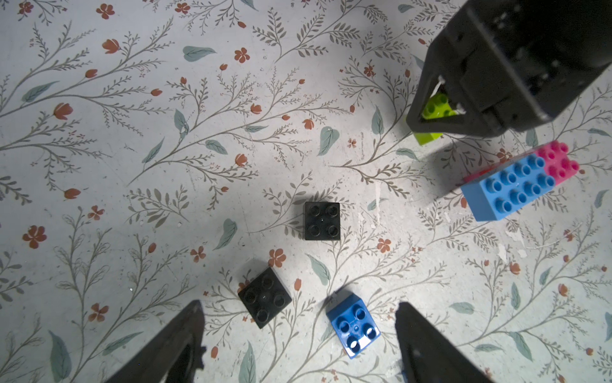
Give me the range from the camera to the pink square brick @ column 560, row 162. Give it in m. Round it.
0.18 m
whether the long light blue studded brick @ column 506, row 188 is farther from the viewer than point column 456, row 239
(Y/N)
N
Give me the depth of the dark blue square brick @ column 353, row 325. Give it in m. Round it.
0.17 m
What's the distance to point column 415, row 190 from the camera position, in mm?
225 mm
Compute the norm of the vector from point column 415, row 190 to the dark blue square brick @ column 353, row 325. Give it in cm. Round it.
14 cm
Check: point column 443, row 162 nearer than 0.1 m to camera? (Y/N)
N
